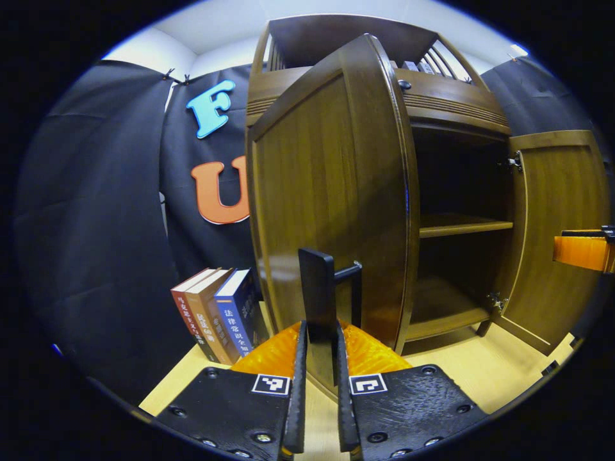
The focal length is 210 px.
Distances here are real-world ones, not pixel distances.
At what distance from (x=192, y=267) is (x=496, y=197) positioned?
1139 mm

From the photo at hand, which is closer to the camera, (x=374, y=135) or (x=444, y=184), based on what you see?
(x=374, y=135)

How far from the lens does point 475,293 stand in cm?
44.0

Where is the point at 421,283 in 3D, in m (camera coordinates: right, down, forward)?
(0.408, 0.219, 0.637)

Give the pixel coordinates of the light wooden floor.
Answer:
(492,365)

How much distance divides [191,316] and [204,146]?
2.508ft

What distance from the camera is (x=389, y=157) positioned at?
113 mm

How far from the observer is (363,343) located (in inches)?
3.95

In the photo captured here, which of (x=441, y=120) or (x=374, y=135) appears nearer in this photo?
(x=374, y=135)

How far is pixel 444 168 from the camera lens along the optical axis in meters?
0.507

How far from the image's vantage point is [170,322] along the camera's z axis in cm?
65.3

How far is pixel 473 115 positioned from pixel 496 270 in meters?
0.433

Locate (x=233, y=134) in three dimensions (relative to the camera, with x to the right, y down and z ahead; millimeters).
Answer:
(-329, -471, 758)

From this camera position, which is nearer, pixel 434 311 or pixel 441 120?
pixel 441 120

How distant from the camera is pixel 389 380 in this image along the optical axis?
5.9 cm

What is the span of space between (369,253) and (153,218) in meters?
0.843

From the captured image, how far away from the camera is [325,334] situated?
116mm

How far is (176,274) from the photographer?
29.06 inches
